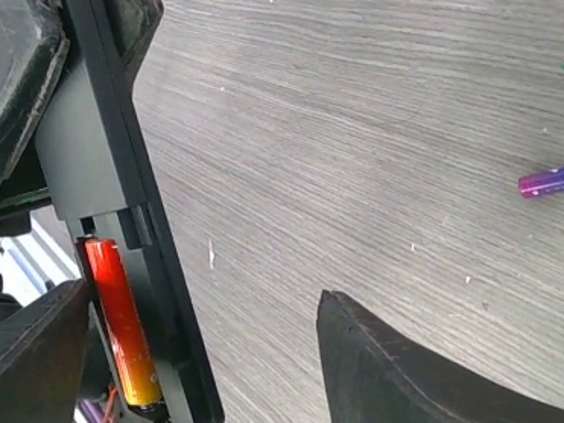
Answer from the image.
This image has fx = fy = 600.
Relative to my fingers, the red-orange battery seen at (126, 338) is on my left.
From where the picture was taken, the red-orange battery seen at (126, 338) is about 0.14 m away.
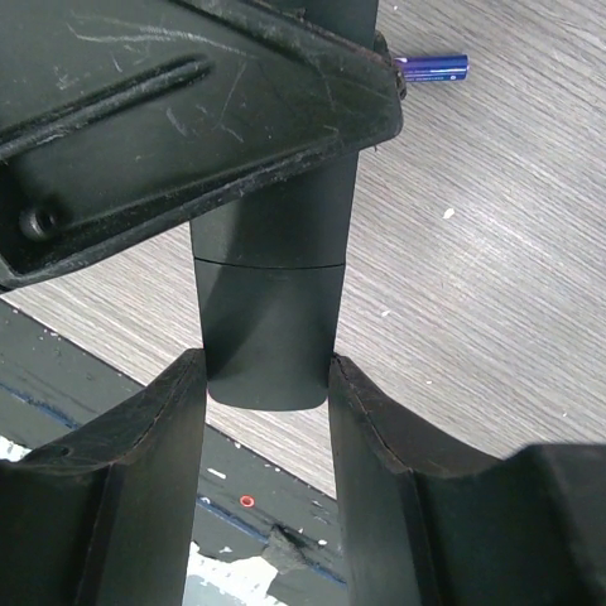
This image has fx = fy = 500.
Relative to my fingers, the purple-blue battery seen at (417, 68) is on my right.
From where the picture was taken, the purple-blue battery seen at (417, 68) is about 0.21 m away.
